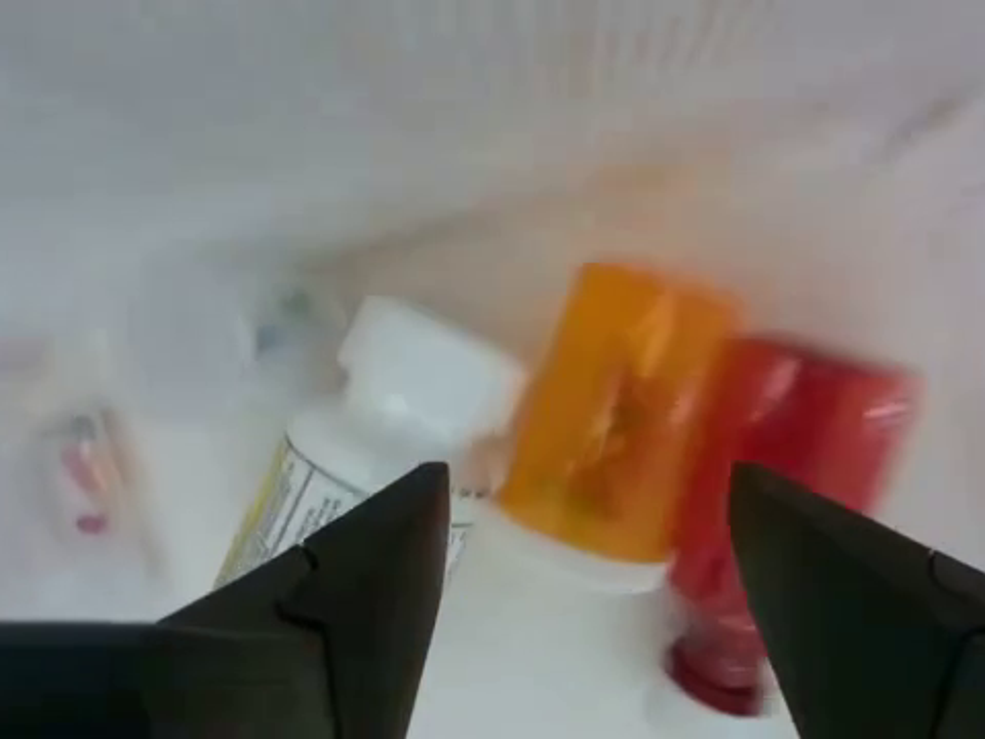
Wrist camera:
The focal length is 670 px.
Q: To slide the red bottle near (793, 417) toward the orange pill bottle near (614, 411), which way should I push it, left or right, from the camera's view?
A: left
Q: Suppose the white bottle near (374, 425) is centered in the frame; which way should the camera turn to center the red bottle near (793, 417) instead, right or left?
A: right
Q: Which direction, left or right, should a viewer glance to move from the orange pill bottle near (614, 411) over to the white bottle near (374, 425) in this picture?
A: left
